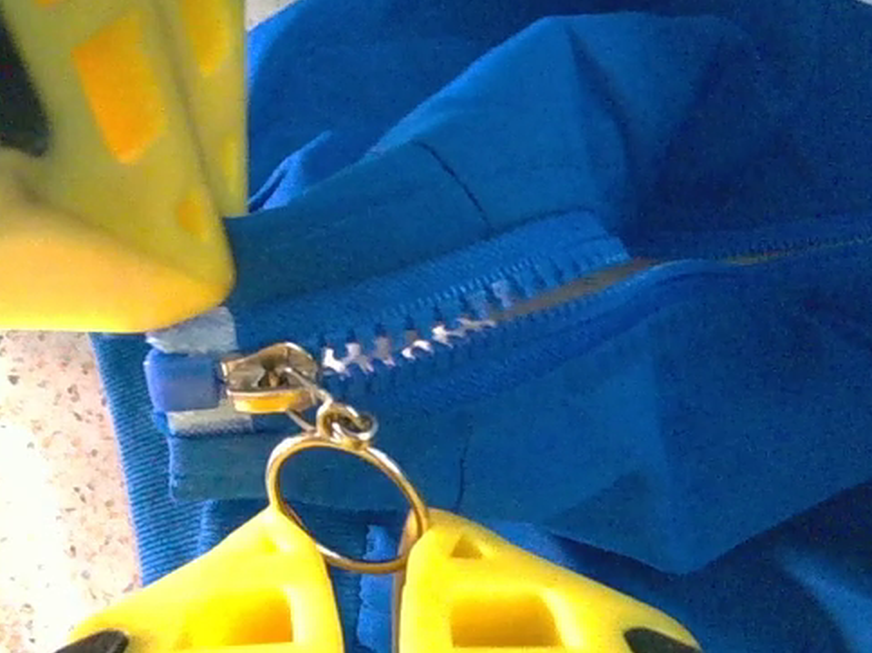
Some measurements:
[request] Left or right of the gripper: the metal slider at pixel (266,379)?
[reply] left
